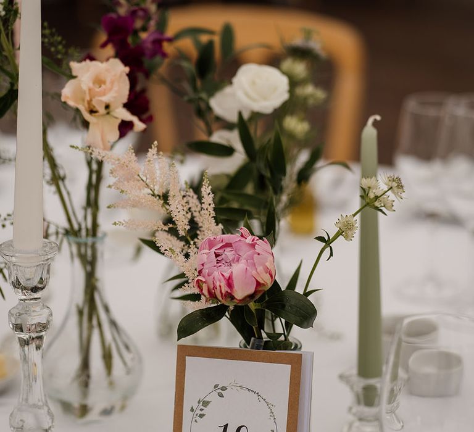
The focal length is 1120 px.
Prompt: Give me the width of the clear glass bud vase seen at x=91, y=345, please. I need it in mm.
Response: 70

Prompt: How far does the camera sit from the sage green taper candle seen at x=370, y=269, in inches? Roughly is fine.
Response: 34

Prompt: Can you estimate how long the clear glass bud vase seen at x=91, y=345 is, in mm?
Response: 148

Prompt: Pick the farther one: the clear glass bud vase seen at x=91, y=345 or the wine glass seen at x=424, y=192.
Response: wine glass

